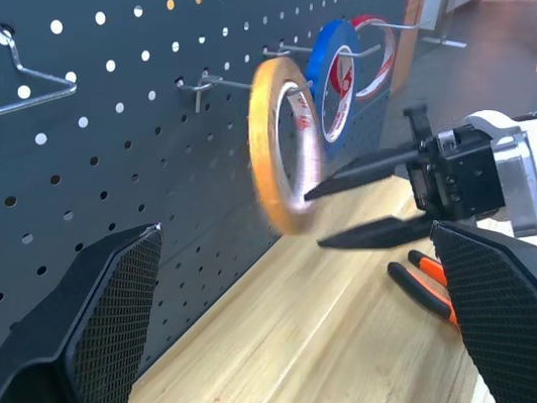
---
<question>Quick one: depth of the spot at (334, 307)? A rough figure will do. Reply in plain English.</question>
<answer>Looks like 38 cm.</answer>
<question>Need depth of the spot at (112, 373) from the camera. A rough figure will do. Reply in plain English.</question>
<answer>I'd estimate 7 cm.</answer>
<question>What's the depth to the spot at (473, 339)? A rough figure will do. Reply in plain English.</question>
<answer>Looks like 9 cm.</answer>
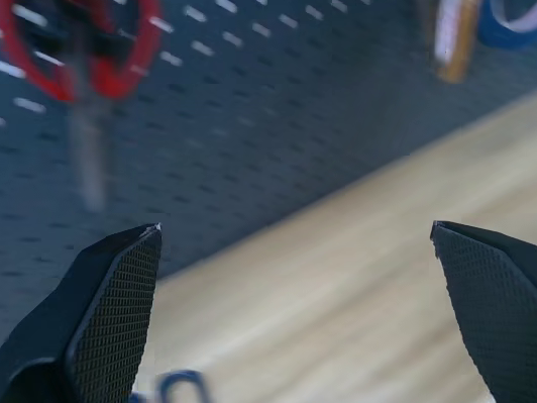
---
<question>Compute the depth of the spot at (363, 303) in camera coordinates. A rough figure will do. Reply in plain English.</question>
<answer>It's roughly 33 cm from the lens.</answer>
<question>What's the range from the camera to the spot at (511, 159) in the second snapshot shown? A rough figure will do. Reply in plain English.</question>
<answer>I'd say 44 cm.</answer>
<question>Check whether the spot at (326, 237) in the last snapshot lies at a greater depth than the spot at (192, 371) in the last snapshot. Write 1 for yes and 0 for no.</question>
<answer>1</answer>
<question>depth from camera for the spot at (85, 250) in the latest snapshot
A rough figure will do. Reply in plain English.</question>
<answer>About 8 cm from the camera.</answer>
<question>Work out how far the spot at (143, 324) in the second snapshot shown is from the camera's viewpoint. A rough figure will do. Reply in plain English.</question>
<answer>I'd say 9 cm.</answer>
